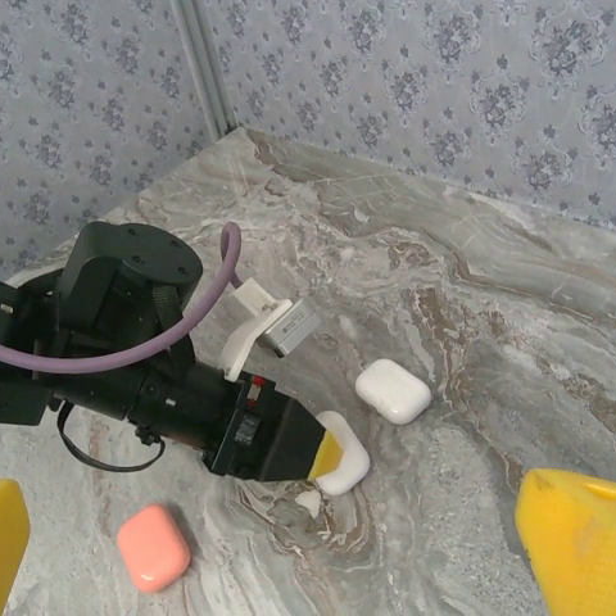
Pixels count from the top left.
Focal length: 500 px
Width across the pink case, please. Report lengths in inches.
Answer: 1.7 inches
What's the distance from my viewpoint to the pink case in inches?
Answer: 14.3 inches
